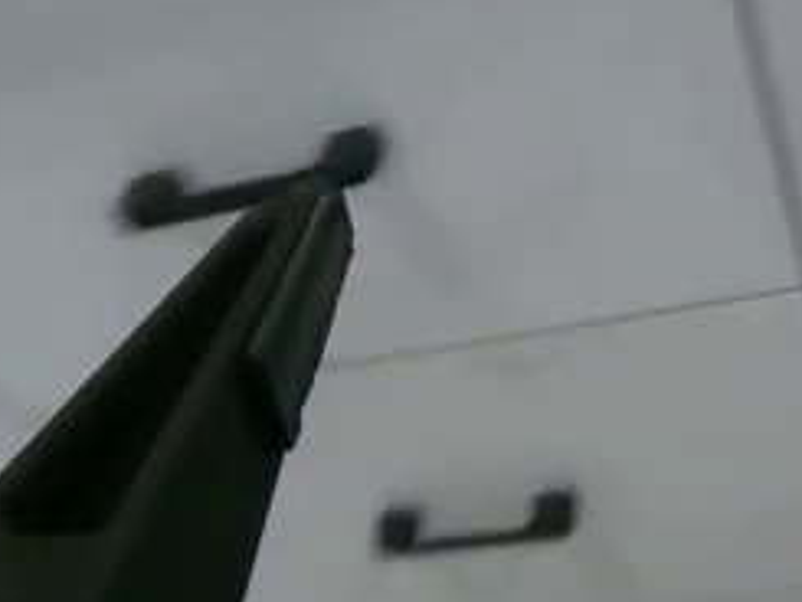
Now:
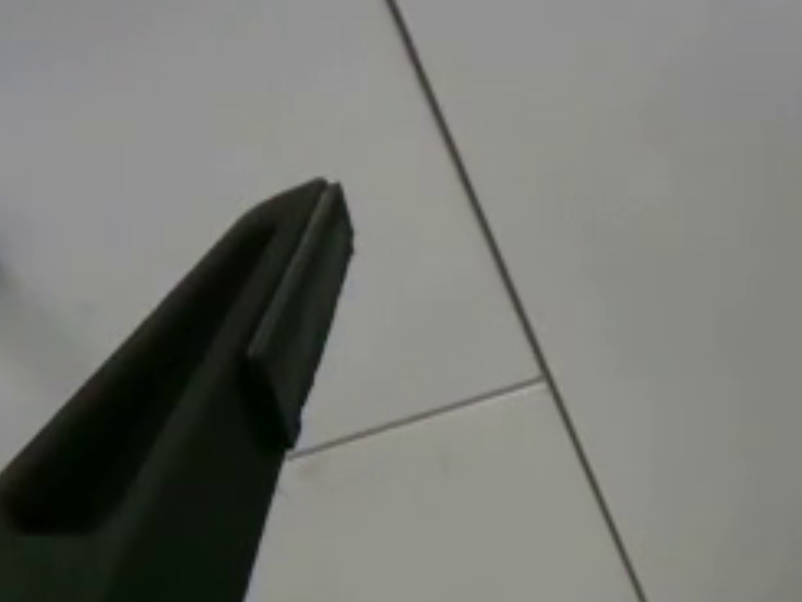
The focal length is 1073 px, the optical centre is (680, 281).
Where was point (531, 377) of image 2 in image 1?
[796, 285]
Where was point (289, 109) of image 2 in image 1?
[632, 49]
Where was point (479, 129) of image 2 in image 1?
[788, 78]
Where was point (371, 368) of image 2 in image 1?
[664, 263]
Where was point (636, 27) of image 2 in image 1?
out of view
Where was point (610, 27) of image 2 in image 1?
out of view
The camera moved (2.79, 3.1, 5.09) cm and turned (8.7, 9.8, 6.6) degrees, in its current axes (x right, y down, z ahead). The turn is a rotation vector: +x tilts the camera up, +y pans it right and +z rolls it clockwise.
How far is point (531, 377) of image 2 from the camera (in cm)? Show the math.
Same point in image 1: (796, 285)
Lens distortion: small
Without the rotation = (796, 285) rotated by (-8.7, -9.8, -6.6) degrees = (621, 446)
Shift in x = 621 - 531 = 90 px
Pixels from centre = 621 - 680 = -59 px
Depth = (focal length * move right - pixels from centre * move ahead) / shift = (1073 * 2.79 - (-59) * 5.09) / 90 = (2993.67 - (-300.31)) / 90 = 3293.98 / 90 = 36.6 cm
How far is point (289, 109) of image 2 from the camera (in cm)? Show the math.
Same point in image 1: (632, 49)
Lens distortion: small
Without the rotation = (632, 49) rotated by (-8.7, -9.8, -6.6) degrees = (430, 230)
Shift in x = 430 - 289 = 141 px
Pixels from centre = 430 - 680 = -250 px
Depth = (focal length * move right - pixels from centre * move ahead) / shift = (1073 * 2.79 - (-250) * 5.09) / 141 = (2993.67 - (-1272.5)) / 141 = 4266.17 / 141 = 30.3 cm
